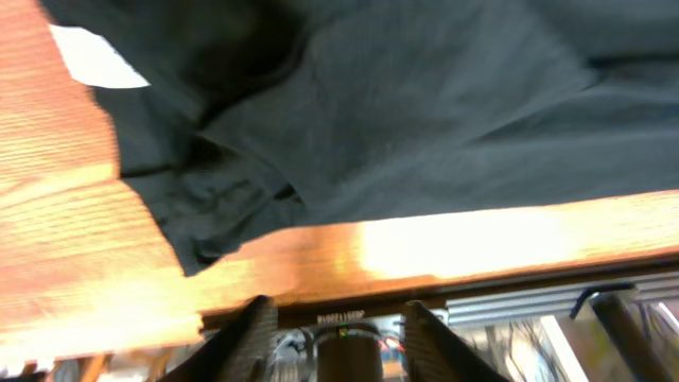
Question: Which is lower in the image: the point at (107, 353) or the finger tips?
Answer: In the image, the point at (107, 353) appears lower than the finger tips.

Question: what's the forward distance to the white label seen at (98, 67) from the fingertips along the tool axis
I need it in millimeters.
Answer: 114 millimeters.

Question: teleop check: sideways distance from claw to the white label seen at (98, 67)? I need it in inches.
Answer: For the white label seen at (98, 67): 4.9 inches left.

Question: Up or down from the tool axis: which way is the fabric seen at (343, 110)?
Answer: To aim directly at the fabric seen at (343, 110), the end effector must shift, in its own frame, up.

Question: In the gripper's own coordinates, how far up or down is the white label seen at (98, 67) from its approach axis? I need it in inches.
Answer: In the gripper frame, the vertical correction needed to align with the white label seen at (98, 67) is 2.1 inches up.

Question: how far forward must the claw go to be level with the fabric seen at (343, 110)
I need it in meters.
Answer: Around 0.109 meters to go.

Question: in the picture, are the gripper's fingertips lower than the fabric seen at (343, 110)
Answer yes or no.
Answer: Yes.

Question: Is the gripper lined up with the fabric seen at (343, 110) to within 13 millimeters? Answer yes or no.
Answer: No.

